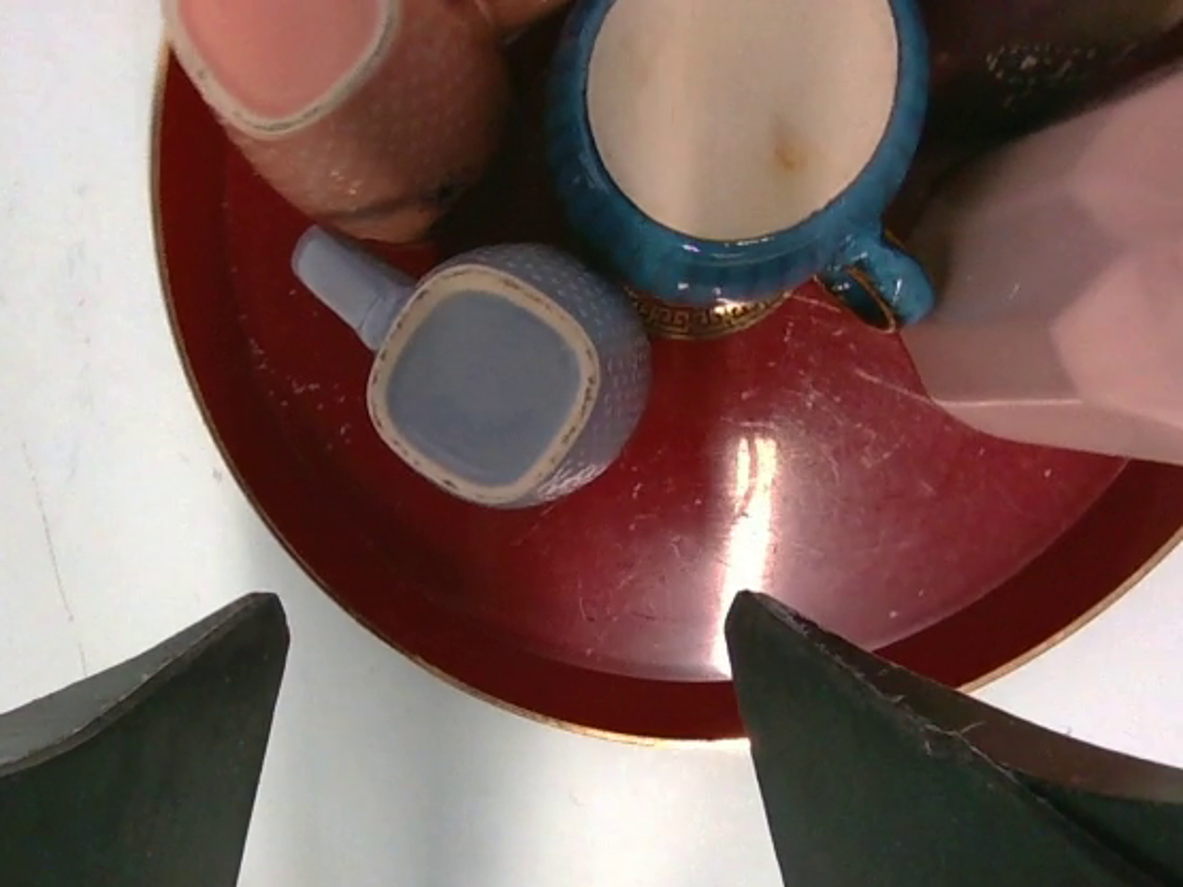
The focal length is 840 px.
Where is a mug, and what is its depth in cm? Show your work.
Location: (508, 382)
Edge pixels: (457, 495), (476, 250)
Span in the image = √((476 - 457)² + (495 - 250)²) = 246 px
Real span ≈ 4.7 cm
Distance from the camera = focal length · real span / span in the image = 840 · 4.7 / 246 = 16.0 cm
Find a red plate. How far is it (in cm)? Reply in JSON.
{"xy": [791, 468], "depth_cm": 24.2}
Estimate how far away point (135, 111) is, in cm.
25.0
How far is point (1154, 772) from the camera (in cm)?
7.1
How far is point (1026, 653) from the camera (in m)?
0.220
